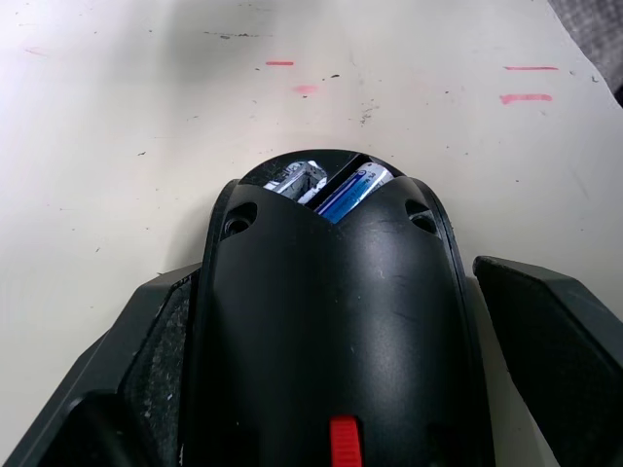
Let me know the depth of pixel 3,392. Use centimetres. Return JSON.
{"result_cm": 9.0}

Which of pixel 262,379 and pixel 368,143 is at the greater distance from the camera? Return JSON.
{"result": "pixel 368,143"}

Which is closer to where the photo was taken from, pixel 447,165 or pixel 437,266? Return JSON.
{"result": "pixel 437,266"}

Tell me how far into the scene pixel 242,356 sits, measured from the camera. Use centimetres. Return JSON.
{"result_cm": 7.2}

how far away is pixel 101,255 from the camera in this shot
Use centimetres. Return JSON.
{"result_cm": 11.0}

